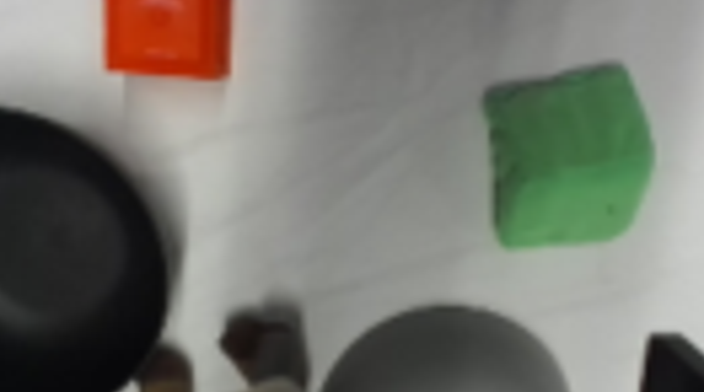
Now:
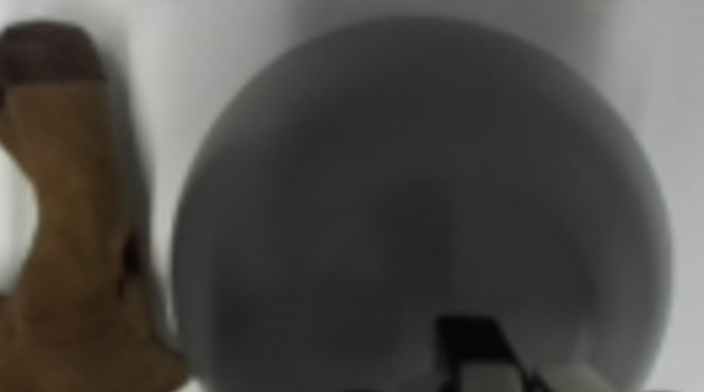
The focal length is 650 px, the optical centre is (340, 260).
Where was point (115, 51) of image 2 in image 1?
[294, 318]
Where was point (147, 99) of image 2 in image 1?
[309, 342]
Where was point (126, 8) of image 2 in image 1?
[302, 299]
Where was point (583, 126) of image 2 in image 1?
[531, 386]
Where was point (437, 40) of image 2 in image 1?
[462, 334]
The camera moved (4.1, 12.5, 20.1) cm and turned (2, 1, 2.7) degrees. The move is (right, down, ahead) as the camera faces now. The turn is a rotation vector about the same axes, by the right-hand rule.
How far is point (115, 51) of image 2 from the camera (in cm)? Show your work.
Match in image 1: (294, 318)
Lens distortion: small
Corrected for the turn = (294, 318) rotated by (-2, -1, -2.7) degrees = (286, 343)
Disparity in y = 343 - 51 = 292 px
Pixels from centre = 343 - 260 = 83 px
Depth = (focal length * move down - pixels from centre * move ahead) / disparity = (650 * 12.5 - 83 * 20.1) / 292 = (8125 - 1668.3) / 292 = 6456.7 / 292 = 22.1 cm
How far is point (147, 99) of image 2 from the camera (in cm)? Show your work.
Match in image 1: (309, 342)
Lens distortion: small
Corrected for the turn = (309, 342) rotated by (-2, -1, -2.7) degrees = (302, 367)
Disparity in y = 367 - 99 = 268 px
Pixels from centre = 367 - 260 = 107 px
Depth = (focal length * move down - pixels from centre * move ahead) / disparity = (650 * 12.5 - 107 * 20.1) / 268 = (8125 - 2150.7) / 268 = 5974.3 / 268 = 22.3 cm
